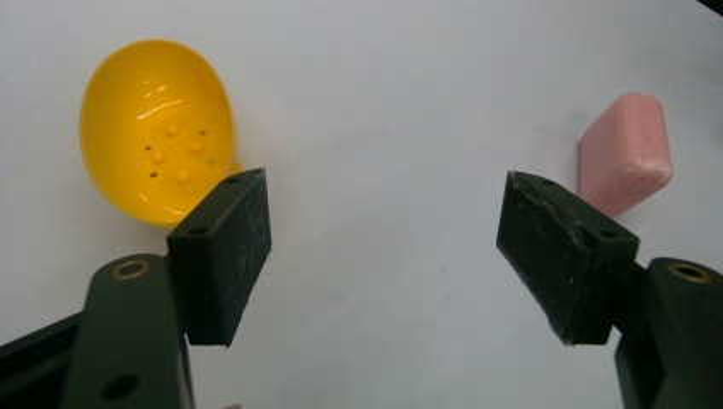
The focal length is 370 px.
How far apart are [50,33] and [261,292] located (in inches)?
10.74

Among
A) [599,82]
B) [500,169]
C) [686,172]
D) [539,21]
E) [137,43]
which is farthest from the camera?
[539,21]

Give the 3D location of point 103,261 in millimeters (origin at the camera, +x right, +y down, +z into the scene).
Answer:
(-143, 31, 203)

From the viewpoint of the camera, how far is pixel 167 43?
0.715 ft

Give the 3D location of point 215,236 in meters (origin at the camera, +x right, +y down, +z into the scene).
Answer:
(-0.030, 0.006, 0.076)

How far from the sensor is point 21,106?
24.8 cm

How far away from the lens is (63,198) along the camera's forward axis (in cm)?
21.9

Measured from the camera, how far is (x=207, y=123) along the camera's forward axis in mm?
228

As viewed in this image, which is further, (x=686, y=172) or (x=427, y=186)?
(x=686, y=172)

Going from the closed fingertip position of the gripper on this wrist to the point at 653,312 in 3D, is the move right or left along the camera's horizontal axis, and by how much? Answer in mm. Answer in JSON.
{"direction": "right", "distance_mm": 45}

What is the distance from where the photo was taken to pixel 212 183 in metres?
0.21

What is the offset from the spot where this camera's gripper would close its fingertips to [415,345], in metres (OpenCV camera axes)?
(0.024, 0.081, 0.094)

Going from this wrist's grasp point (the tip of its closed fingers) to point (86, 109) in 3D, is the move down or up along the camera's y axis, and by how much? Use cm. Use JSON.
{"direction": "up", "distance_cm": 4.4}

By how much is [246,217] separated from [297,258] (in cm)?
12.9

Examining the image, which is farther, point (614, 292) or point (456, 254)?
point (456, 254)

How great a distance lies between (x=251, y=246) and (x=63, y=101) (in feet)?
0.83

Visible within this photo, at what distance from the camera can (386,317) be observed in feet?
0.68

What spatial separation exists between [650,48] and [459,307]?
14.41 inches

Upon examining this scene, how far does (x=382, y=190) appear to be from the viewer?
251 mm

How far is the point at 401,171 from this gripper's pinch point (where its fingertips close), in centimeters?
15.6

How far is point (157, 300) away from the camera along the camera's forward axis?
64 mm

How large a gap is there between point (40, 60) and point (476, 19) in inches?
14.68

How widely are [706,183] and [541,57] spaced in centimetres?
17.0

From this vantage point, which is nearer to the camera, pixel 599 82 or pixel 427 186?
pixel 427 186

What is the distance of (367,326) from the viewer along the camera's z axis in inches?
8.02

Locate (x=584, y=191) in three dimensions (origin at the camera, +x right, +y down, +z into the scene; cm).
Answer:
(15.6, -0.9, 25.8)

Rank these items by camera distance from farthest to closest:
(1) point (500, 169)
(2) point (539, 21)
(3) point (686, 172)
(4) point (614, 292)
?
(2) point (539, 21)
(3) point (686, 172)
(1) point (500, 169)
(4) point (614, 292)
